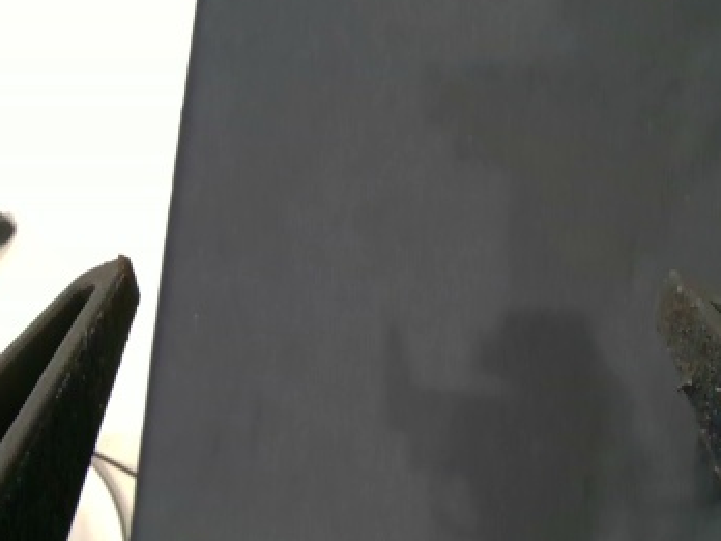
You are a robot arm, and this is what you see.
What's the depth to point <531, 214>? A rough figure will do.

About 38 cm.

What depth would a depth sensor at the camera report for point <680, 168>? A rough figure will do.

About 36 cm.

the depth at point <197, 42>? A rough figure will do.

About 45 cm.

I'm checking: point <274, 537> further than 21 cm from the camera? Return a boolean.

True

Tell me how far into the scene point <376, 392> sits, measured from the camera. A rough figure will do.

About 40 cm.

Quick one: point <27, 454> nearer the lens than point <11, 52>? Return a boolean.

True

